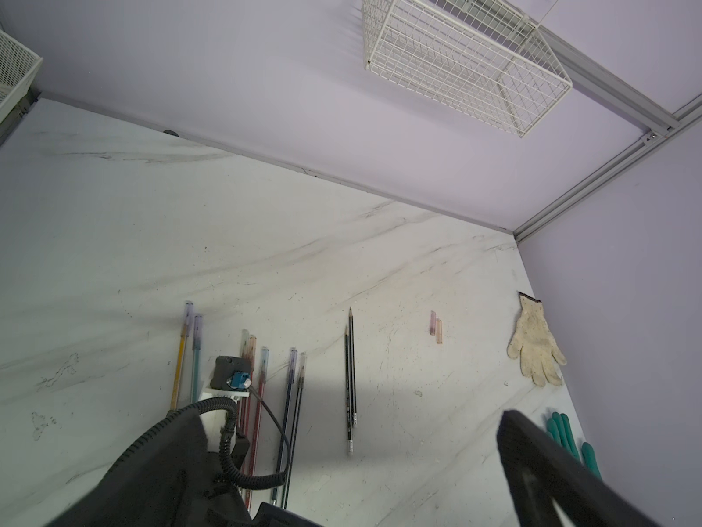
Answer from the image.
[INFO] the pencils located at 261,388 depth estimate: 0.430 meters
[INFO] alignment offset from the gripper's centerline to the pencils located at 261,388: 0.137 meters left, 0.262 meters down
